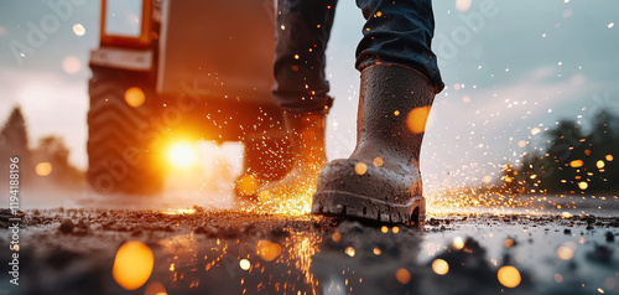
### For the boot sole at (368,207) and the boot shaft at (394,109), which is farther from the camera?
the boot shaft

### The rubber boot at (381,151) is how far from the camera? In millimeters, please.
approximately 811 mm

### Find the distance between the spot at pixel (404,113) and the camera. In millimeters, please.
approximately 835 mm

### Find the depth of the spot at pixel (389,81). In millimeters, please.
approximately 839 mm

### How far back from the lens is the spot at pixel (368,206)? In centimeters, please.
approximately 69.5 cm

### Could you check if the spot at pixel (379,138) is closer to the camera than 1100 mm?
yes

